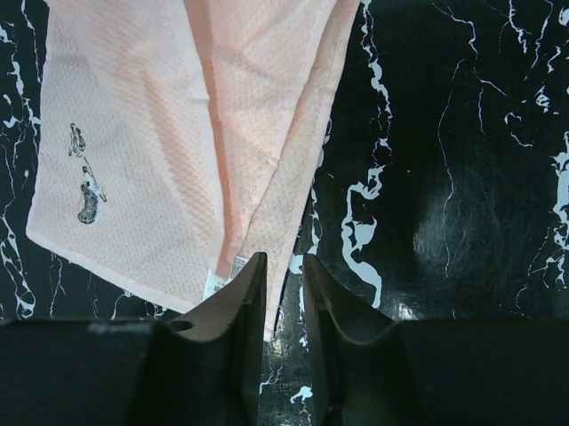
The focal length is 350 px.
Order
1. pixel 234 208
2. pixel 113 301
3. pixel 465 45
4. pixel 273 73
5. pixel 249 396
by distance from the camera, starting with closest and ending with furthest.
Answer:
pixel 249 396, pixel 465 45, pixel 273 73, pixel 234 208, pixel 113 301

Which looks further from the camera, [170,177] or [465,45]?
[170,177]

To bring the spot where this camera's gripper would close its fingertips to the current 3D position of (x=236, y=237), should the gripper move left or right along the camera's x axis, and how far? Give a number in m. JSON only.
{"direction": "left", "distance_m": 0.036}

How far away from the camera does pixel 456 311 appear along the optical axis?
221mm

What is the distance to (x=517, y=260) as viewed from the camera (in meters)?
0.207

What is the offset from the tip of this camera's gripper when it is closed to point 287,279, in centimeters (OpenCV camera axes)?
(0.1, 2.6, 10.3)

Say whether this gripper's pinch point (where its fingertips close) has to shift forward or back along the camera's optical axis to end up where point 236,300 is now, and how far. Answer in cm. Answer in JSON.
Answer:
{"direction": "back", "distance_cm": 5.6}

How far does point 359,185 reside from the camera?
229 millimetres

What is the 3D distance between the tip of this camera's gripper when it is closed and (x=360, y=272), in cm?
10.3

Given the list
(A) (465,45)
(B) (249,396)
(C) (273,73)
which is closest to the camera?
(B) (249,396)

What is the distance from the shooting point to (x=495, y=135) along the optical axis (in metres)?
0.203

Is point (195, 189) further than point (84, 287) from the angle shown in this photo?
No

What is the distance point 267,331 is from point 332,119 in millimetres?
160

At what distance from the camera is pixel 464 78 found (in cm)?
20.4

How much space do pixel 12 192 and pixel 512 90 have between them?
411 millimetres

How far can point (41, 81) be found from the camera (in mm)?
297

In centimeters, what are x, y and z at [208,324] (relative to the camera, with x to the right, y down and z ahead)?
(-1.7, 2.4, 7.6)

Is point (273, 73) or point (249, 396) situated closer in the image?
point (249, 396)

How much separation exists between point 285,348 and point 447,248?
5.34 inches

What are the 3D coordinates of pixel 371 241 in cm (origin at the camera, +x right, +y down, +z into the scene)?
(5.5, 1.7, 23.2)

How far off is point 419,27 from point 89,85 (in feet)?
0.831

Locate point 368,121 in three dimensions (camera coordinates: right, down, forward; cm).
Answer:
(5.1, -6.1, 22.3)

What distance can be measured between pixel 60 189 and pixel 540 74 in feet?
1.194

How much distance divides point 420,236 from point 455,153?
0.056 meters

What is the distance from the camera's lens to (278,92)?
0.237 meters

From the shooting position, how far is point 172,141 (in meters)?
0.266

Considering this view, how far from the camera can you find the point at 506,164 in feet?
0.666
